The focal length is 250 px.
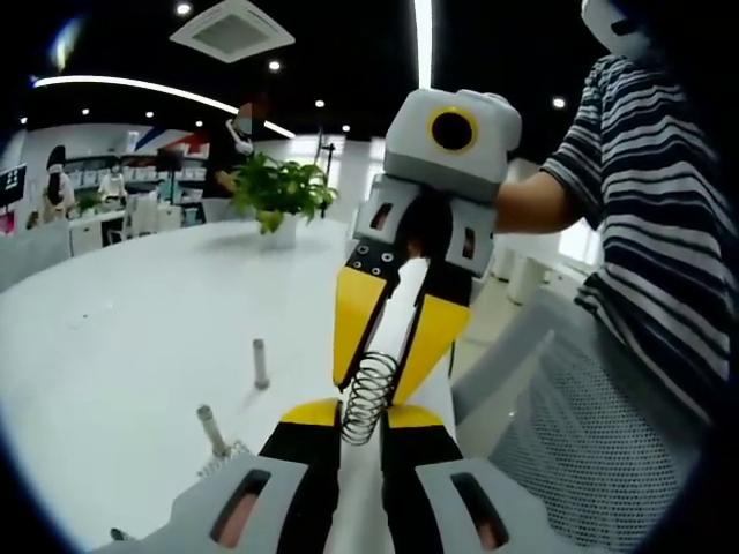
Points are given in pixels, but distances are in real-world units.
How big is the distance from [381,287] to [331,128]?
5.264 meters

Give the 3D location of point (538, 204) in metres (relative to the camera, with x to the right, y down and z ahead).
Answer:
(0.228, -0.107, 0.251)

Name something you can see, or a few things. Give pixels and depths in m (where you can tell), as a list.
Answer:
- sleeve (576, 148)
- held spring (367, 398)
- plant (278, 191): 0.716 m
- loose spring (209, 468): 0.122 m

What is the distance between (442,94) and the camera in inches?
3.95

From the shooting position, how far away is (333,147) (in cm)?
204.9

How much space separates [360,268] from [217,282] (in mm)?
478

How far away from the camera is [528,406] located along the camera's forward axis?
0.613 ft

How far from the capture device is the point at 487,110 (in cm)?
9.8

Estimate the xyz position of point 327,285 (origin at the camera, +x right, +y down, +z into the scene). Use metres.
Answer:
(-0.087, -0.001, 0.544)

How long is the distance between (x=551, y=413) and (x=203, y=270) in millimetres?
690

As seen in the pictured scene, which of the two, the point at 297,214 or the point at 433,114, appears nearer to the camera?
the point at 433,114

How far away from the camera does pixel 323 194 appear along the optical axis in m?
0.825

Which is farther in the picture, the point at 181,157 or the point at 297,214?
the point at 181,157

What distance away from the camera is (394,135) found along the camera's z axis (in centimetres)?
12.4

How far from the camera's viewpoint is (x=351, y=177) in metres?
4.452

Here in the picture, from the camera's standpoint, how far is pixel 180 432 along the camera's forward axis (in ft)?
0.463

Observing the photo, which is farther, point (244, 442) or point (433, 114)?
point (244, 442)

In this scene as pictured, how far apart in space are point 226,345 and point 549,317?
1.272 feet
